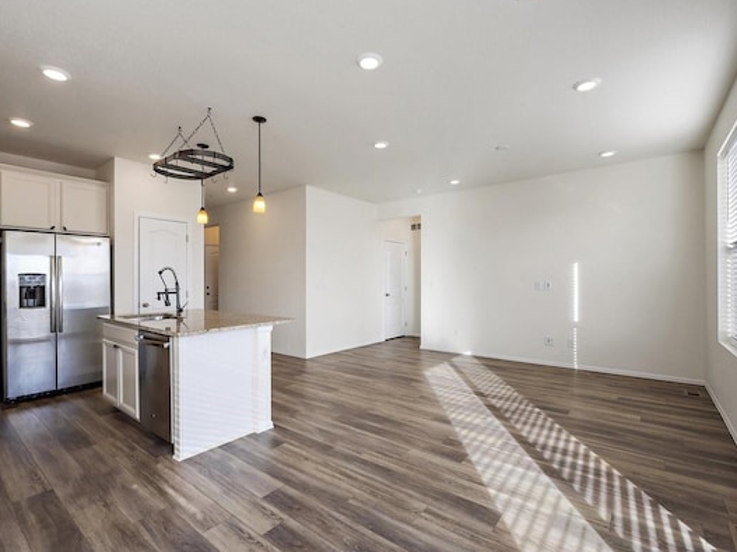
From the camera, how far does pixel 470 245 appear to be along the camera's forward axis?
6.30 m

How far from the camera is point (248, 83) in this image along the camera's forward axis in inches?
114

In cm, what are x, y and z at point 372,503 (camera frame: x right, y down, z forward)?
(2, 130, 211)

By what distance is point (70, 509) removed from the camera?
2033 mm

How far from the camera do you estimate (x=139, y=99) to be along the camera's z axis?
3.13 meters

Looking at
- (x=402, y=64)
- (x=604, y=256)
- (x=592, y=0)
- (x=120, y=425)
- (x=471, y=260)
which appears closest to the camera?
(x=592, y=0)

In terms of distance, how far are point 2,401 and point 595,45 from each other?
20.3 feet

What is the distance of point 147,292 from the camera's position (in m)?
4.86

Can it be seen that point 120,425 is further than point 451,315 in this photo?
No

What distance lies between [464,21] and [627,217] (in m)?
4.00

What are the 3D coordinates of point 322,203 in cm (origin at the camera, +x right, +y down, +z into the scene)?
(-77, -120, 622)

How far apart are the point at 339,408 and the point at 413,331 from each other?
492cm

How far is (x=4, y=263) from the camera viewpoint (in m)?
3.81

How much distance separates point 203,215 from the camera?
395 cm

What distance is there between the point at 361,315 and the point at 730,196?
5147 millimetres

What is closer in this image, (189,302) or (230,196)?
(189,302)

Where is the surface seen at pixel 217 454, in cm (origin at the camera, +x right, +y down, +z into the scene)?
(-110, 131, 269)

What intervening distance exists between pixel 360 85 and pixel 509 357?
4.63 meters

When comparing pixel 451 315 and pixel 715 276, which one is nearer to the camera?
pixel 715 276

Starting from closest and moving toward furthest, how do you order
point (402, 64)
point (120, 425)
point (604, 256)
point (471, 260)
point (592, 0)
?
point (592, 0)
point (402, 64)
point (120, 425)
point (604, 256)
point (471, 260)

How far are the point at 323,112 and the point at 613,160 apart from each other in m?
3.82

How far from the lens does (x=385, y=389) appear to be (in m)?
4.30

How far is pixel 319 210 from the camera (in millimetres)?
6159
